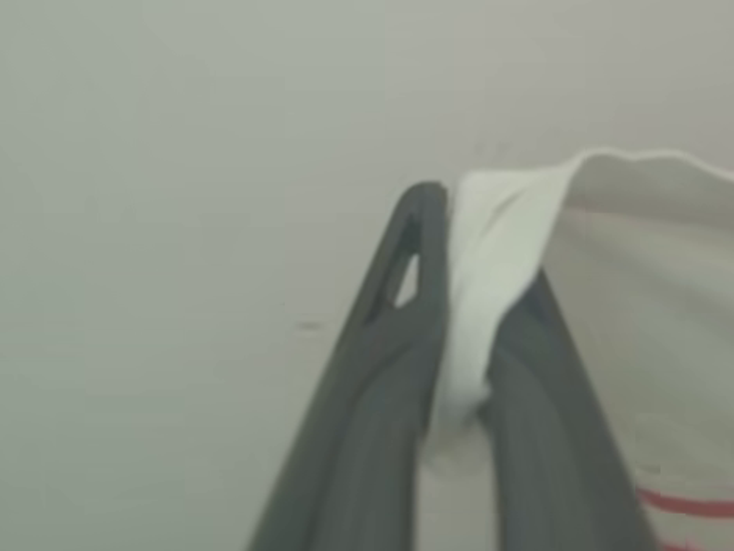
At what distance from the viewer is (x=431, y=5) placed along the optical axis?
374 mm

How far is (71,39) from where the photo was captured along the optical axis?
38.8 centimetres

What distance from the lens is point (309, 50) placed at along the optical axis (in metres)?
0.386

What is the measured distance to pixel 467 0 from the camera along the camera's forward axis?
0.375 m

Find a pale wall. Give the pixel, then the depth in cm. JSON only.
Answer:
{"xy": [111, 2], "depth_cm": 38.0}

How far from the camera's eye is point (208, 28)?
0.383 m

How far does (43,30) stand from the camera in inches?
15.23

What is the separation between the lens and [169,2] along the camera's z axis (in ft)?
1.240
